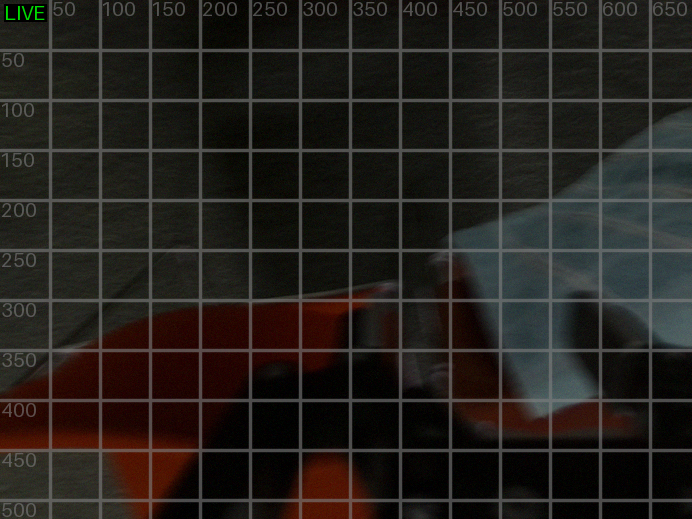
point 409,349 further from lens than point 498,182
yes

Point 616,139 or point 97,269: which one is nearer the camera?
point 616,139

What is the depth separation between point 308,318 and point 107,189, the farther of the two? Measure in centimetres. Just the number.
53.6

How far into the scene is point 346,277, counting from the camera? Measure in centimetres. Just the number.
106.0

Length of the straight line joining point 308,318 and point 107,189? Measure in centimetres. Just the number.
73.1

